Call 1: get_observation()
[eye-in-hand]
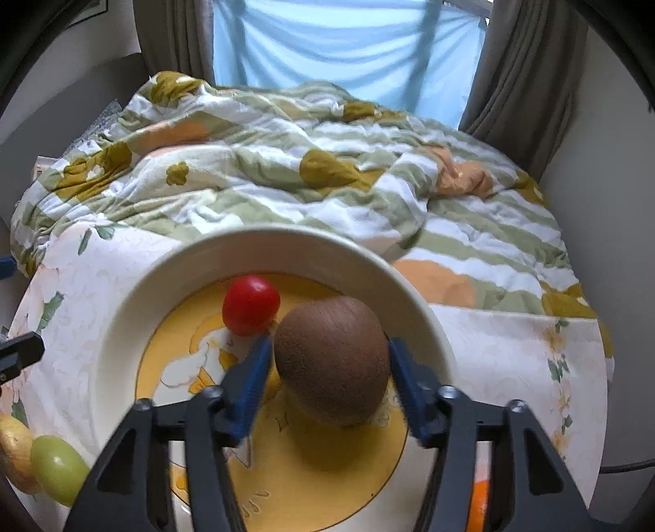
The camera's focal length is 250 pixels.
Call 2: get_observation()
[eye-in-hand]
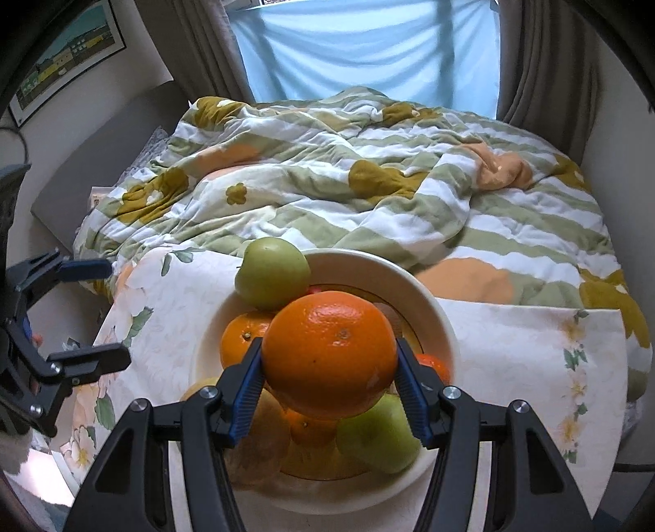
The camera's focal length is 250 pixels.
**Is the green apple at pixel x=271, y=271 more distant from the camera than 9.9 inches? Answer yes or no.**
no

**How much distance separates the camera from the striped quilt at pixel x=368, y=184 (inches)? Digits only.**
20.7

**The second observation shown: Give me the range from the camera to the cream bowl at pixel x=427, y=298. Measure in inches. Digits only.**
6.7

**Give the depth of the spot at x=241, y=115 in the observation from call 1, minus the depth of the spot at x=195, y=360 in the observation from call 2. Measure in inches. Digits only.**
16.1

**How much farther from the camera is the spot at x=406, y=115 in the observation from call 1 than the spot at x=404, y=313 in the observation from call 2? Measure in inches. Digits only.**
21.7

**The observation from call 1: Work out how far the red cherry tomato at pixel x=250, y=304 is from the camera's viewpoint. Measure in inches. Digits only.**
5.0

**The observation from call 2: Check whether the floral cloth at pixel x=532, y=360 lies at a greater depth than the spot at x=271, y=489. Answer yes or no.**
yes

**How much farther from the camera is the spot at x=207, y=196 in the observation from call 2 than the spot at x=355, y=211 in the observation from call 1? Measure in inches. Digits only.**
9.0

